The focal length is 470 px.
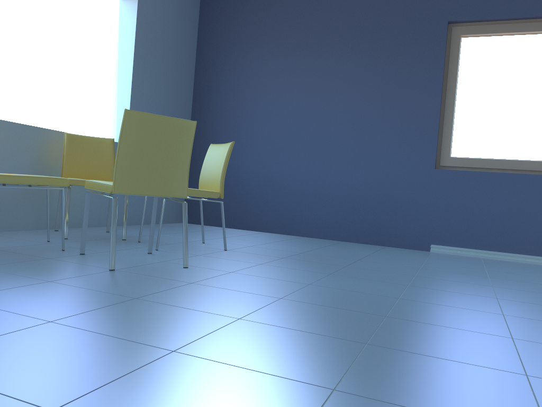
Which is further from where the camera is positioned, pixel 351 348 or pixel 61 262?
pixel 61 262

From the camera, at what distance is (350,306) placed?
5.67ft

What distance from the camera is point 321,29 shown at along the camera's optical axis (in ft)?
14.6

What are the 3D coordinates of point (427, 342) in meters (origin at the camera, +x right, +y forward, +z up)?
(0.45, 1.35, -0.40)

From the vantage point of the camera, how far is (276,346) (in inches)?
47.1

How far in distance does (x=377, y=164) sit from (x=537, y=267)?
1.51m

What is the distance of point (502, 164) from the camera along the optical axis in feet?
12.7

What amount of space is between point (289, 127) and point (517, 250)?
7.41ft

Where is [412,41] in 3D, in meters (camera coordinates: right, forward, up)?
(1.24, 4.12, 1.42)

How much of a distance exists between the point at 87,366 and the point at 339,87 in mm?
3811

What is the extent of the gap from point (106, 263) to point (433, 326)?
146 cm

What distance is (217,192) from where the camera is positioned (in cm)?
294

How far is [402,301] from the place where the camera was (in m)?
1.88

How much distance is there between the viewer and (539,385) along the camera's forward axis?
1.08 meters

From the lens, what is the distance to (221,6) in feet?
15.9

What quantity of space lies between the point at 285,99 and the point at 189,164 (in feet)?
8.21

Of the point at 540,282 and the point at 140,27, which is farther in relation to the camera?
the point at 140,27

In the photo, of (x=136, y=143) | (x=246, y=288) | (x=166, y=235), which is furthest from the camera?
(x=166, y=235)

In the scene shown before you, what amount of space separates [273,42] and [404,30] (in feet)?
4.10

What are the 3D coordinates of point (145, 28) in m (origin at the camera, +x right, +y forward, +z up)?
(-1.11, 4.16, 1.55)

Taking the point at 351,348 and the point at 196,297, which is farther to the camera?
the point at 196,297

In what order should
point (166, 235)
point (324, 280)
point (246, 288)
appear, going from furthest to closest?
point (166, 235)
point (324, 280)
point (246, 288)

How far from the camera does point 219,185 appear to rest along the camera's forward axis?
296cm
